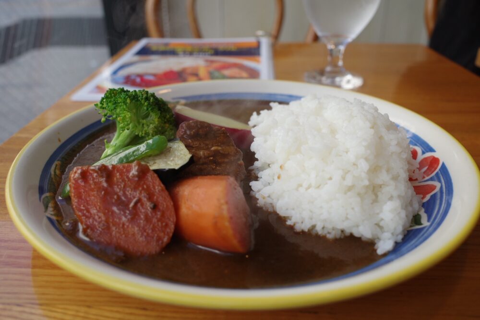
What depth does the camera see the point at (317,111) at? Roughly is fine.
Answer: 36 cm
The orange carrot — depth? Roughly is fine.
Answer: 28 cm
Checking: how far is the green bean from my camera right now? Roughly is fine.
Answer: 32 cm
